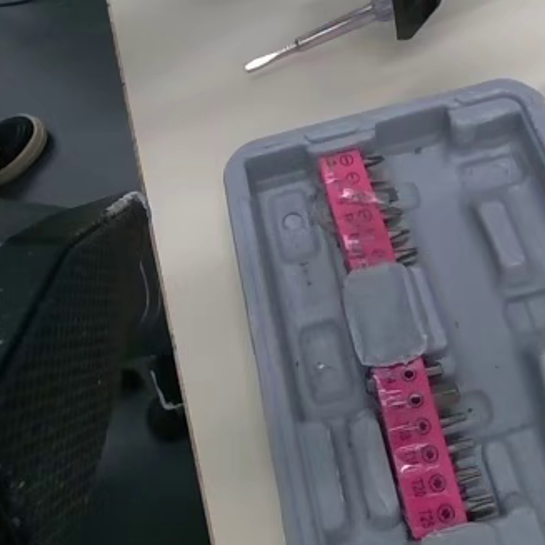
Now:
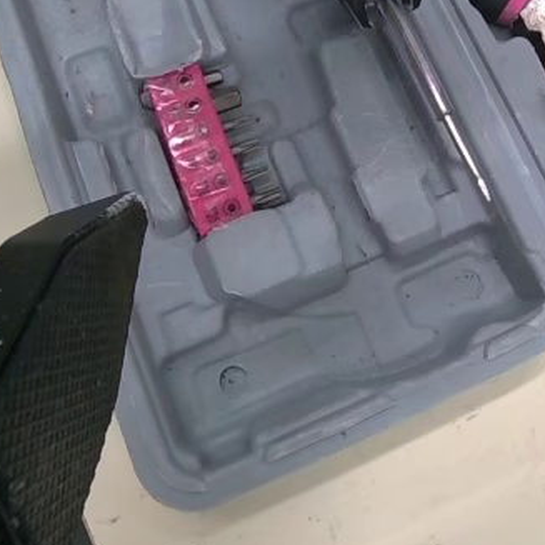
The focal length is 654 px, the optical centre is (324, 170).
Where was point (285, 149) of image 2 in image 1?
[499, 452]
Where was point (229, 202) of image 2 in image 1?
[443, 507]
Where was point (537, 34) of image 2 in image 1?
out of view
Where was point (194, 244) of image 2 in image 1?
[405, 542]
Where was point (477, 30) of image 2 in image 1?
out of view
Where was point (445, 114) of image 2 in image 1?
out of view
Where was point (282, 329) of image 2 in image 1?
out of view
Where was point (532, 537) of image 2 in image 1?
out of view
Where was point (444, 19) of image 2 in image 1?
out of view
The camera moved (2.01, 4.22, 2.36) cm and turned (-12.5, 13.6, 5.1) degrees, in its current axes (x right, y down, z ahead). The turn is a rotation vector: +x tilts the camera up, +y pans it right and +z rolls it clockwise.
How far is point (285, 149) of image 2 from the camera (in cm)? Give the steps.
In image 1: (499, 452)
Lens distortion: small
With the camera's turn undone = (499, 452) rotated by (12.5, -13.6, -5.1) degrees = (350, 280)
Shift in y = 280 - 149 = 131 px
Pixels from centre = 280 - 170 = 110 px
Depth = (focal length · move down - pixels from centre · move ahead) / shift = (654 · 4.22 - 110 · 2.36) / 131 = (2759.88 - 259.6) / 131 = 2500.28 / 131 = 19.1 cm
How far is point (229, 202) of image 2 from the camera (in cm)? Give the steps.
In image 1: (443, 507)
Lens distortion: small
With the camera's turn undone = (443, 507) rotated by (12.5, -13.6, -5.1) degrees = (304, 334)
Shift in y = 334 - 202 = 132 px
Pixels from centre = 334 - 170 = 164 px
Depth = (focal length · move down - pixels from centre · move ahead) / shift = (654 · 4.22 - 164 · 2.36) / 132 = (2759.88 - 387.04) / 132 = 2372.84 / 132 = 18.0 cm
